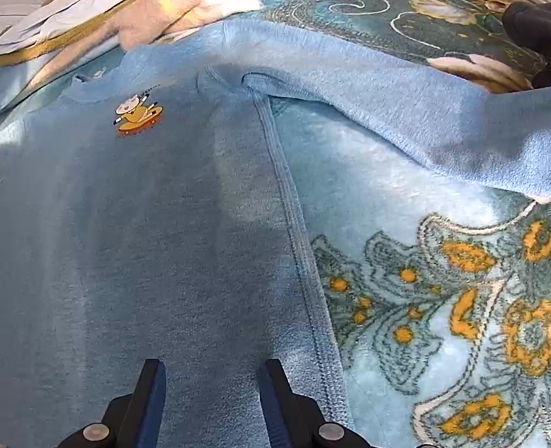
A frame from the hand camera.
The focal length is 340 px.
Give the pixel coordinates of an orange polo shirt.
I can't see the orange polo shirt here.
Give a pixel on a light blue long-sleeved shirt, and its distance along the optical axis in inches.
<112, 257>, 7.0 inches
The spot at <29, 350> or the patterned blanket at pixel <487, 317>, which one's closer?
Looks like the patterned blanket at pixel <487, 317>.
